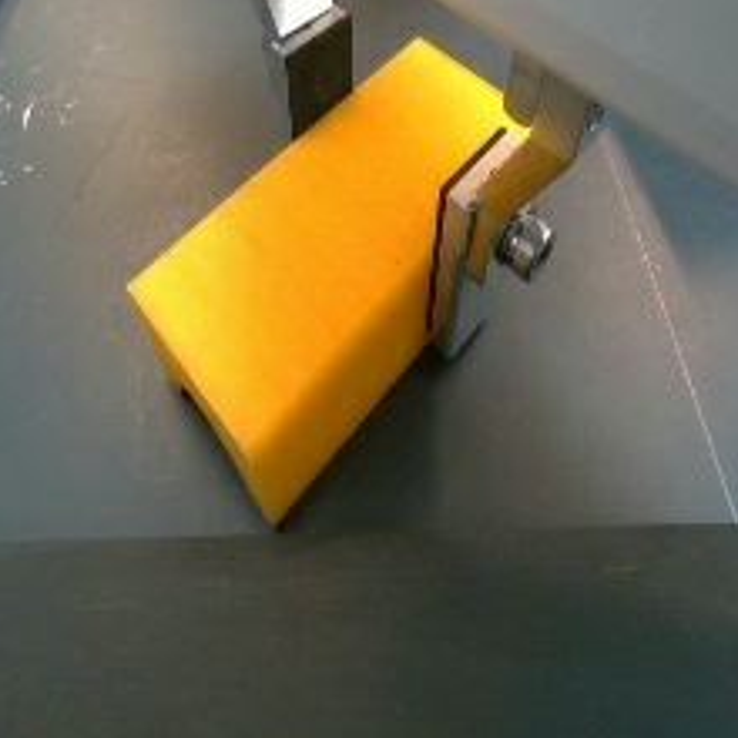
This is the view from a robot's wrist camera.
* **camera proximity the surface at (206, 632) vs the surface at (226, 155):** the surface at (206, 632)
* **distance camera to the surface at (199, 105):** 7in
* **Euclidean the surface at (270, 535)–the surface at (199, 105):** 5in
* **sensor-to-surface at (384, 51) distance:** 8in
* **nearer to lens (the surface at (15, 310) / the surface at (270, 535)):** the surface at (270, 535)
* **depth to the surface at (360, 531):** 5in
